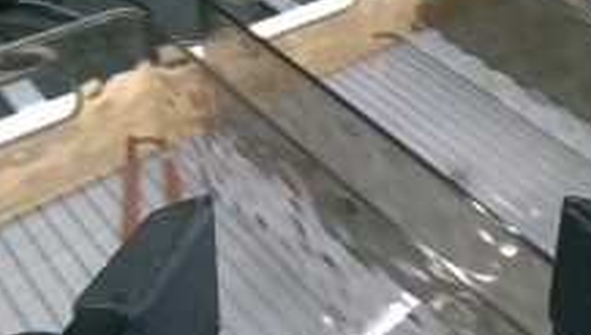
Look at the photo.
Which is farther out, pixel [121, 314] or pixel [25, 20]?

Farther: pixel [25, 20]

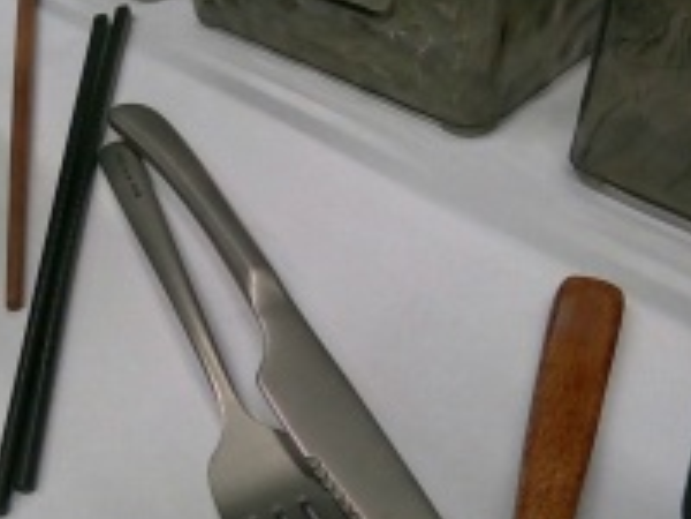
Which is farther out, pixel [682, 371] or pixel [440, 243]?

Farther: pixel [440, 243]

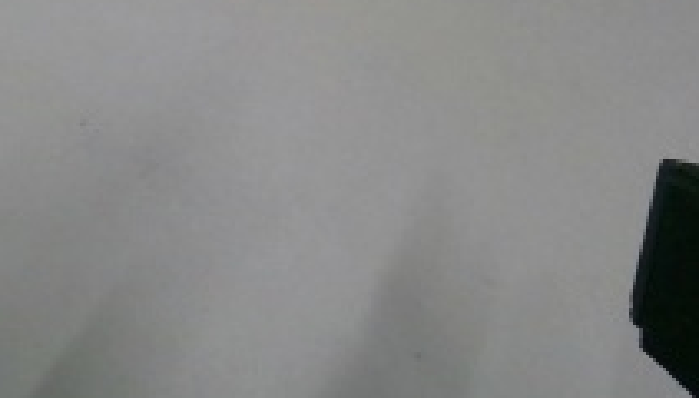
Which is farther out, pixel [183, 359] or pixel [511, 4]?

Farther: pixel [511, 4]

